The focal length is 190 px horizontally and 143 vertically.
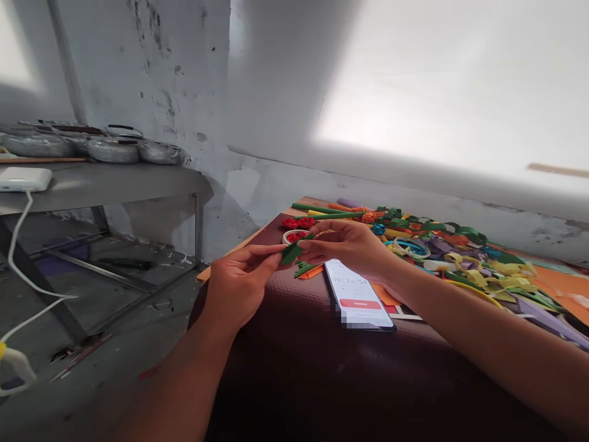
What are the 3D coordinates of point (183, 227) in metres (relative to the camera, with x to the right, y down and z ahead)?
(-0.669, 0.051, 1.184)

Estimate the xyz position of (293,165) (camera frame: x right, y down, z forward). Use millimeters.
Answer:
(-4, -295, 765)

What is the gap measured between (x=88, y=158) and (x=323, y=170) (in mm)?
840

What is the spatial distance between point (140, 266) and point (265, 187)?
3.450 ft

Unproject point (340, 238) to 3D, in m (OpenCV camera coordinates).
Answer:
(0.064, 0.032, 0.265)

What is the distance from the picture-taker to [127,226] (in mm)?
1353

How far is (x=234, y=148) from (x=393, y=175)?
0.640 m

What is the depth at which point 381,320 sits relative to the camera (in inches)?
9.98

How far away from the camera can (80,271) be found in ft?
3.658

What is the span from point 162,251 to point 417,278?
61.76 inches

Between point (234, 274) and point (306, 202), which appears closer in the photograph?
point (234, 274)

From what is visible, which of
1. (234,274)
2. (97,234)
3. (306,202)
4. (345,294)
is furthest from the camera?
(97,234)

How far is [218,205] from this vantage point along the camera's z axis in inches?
39.32

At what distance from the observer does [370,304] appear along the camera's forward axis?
0.279 meters

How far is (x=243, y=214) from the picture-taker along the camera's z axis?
3.186 feet

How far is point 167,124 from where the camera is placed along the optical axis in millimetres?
850

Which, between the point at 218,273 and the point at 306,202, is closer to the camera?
the point at 218,273

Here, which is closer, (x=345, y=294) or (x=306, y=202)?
(x=345, y=294)

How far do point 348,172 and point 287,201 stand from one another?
301 millimetres

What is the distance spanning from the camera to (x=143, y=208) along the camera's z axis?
47.08 inches

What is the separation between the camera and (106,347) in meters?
0.810

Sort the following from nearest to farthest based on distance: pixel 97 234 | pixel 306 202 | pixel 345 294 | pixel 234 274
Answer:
pixel 234 274, pixel 345 294, pixel 306 202, pixel 97 234

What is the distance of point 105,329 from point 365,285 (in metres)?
1.190
